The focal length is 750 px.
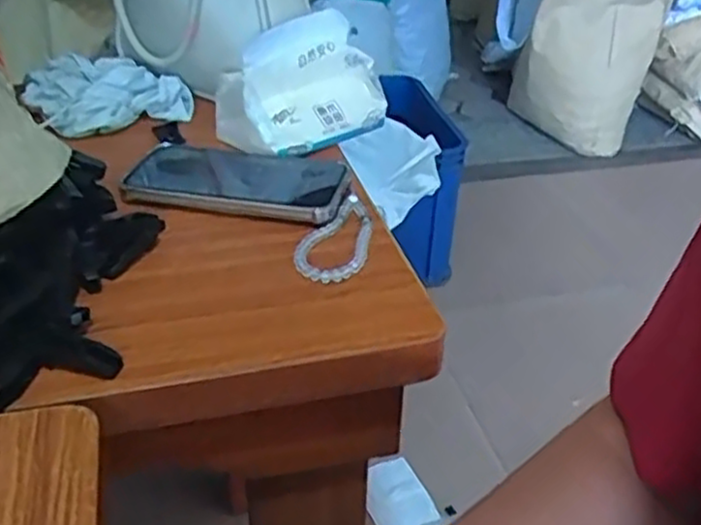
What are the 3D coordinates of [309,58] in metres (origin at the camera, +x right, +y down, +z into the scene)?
(-0.035, -0.174, 0.635)

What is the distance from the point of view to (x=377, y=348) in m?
0.439

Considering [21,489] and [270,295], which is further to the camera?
[270,295]

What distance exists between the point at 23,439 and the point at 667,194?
69.90 inches

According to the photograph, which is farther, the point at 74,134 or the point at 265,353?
the point at 74,134

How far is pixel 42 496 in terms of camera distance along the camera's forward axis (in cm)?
34.1

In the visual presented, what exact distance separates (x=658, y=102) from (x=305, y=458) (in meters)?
1.858

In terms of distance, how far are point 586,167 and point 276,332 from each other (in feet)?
5.363

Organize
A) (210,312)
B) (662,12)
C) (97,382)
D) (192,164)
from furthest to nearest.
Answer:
(662,12), (192,164), (210,312), (97,382)

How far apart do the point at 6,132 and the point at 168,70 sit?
0.271m

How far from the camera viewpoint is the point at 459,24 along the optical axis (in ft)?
8.153

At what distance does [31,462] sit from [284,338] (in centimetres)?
14.9

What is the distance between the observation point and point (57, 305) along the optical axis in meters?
0.432

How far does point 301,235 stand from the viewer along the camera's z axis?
1.731 feet

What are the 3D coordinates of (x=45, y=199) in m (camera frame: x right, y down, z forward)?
(-0.192, -0.040, 0.468)

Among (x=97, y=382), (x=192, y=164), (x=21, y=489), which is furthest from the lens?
(x=192, y=164)

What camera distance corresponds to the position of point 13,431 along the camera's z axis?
14.69 inches

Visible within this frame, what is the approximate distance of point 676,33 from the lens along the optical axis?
190.2cm

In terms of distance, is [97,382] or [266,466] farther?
[266,466]

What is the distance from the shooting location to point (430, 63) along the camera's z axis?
6.621 ft

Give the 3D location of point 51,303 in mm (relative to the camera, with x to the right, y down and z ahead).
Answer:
(-173, 24, 431)

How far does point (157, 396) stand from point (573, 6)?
166.4cm

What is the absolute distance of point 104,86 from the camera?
67.8cm
